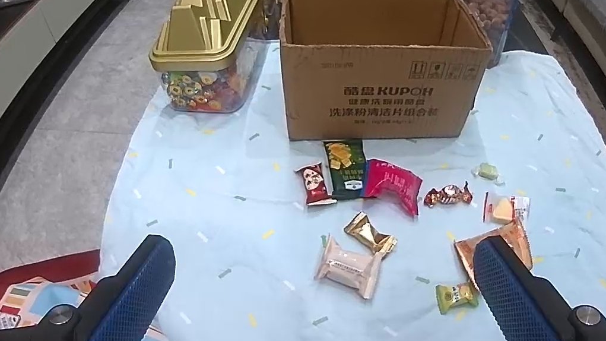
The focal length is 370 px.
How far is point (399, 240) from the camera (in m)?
0.387
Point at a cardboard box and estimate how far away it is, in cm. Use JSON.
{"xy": [376, 62], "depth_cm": 37.7}
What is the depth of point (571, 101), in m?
0.530
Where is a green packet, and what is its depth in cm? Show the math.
Pixel: (346, 155)
Endpoints: (329, 171), (366, 166)
Size in the image = √((366 - 329)² + (171 - 166)²) = 37 px
Physical size ≈ 4.6 cm
Distance from the camera = focal length · physical size / size in the image = 370 · 4.6 / 37 = 46.0 cm
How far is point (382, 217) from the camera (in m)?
0.406
